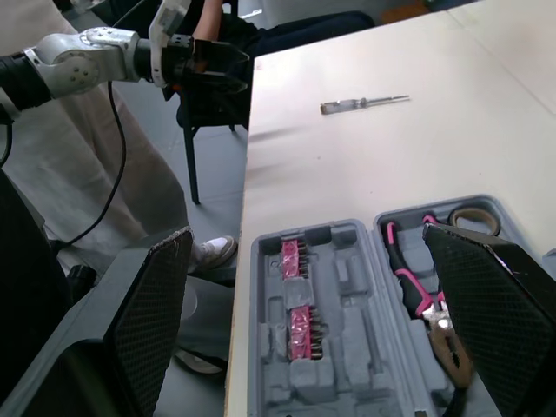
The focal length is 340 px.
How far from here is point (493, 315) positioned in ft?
0.237

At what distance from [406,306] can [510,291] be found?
238 millimetres

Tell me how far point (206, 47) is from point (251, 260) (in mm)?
289

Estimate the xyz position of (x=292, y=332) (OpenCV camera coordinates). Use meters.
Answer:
(0.011, 0.106, 0.287)

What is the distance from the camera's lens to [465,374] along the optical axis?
0.233 meters

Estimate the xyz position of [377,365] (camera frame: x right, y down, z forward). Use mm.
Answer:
(76, 122, 261)

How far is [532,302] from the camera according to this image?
6.1 centimetres

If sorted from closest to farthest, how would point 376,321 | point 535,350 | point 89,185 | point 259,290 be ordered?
point 535,350
point 376,321
point 259,290
point 89,185

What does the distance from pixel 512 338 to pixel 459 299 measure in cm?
1.9

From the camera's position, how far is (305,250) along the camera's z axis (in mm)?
349

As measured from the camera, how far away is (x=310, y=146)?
482mm

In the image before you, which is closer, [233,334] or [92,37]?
[233,334]

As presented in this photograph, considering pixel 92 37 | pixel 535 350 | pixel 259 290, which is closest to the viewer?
pixel 535 350

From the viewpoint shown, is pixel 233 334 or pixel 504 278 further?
pixel 233 334

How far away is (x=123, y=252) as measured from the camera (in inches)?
2.96

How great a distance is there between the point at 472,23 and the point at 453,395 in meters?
0.629

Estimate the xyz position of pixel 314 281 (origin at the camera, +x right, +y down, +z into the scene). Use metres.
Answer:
(0.033, 0.071, 0.325)

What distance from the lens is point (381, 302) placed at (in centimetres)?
29.3

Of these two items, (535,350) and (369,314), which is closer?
(535,350)

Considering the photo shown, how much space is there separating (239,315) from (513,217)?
0.281 m

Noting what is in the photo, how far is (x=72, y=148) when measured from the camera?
617 millimetres

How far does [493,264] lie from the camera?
7.1 cm
